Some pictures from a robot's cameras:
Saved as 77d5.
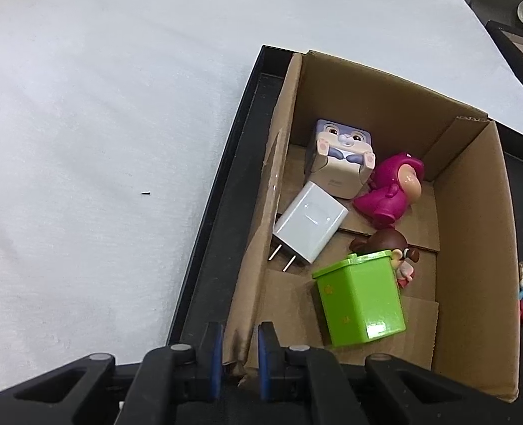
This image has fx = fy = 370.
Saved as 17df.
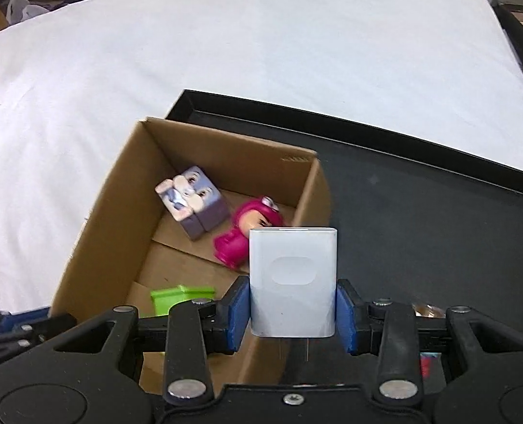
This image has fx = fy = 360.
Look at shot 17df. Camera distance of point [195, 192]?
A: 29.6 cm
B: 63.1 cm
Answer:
A
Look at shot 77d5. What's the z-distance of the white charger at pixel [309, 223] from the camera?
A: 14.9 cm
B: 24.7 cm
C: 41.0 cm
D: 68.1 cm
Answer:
B
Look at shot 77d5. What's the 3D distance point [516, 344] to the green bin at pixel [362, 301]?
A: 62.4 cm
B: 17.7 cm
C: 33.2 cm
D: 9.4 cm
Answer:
D
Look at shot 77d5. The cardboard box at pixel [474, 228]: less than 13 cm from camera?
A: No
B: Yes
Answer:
A
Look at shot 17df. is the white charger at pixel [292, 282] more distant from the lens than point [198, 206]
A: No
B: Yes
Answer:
A
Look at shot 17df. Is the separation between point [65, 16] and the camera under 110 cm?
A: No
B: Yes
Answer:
B
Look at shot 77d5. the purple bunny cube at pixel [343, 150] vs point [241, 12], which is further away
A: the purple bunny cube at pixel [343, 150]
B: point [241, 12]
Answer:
B
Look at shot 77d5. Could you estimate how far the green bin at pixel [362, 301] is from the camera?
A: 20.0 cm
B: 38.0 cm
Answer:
A
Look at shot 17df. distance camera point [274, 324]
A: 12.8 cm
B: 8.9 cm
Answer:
A
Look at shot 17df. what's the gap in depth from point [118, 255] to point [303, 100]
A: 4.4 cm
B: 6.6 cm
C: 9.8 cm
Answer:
C
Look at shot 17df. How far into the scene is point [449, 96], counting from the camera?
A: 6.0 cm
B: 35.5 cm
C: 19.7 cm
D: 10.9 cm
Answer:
B
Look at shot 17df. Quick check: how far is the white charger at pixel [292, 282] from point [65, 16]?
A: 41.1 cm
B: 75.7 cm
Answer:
B
